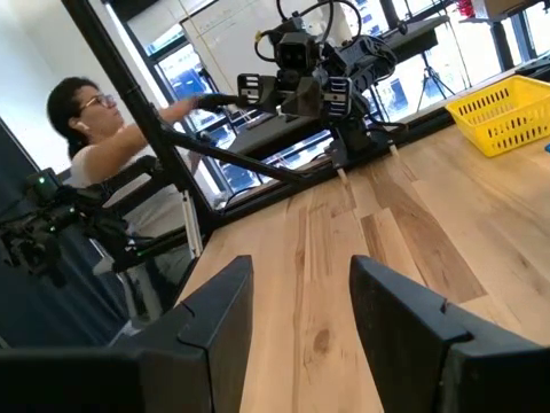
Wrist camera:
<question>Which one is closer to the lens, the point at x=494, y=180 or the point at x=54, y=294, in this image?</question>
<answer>the point at x=494, y=180</answer>
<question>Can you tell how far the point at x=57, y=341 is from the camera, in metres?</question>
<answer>2.26 m</answer>
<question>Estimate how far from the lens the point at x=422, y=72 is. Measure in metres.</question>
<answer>2.98 m</answer>
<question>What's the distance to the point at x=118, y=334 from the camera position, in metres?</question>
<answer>2.62 m</answer>
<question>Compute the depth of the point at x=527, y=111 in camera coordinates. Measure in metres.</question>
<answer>0.47 m</answer>
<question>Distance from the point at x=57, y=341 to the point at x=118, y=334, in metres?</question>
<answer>0.43 m</answer>
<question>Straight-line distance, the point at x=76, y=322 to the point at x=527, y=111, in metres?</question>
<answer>2.66 m</answer>
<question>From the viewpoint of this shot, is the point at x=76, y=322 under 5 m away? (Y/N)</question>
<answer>Y</answer>
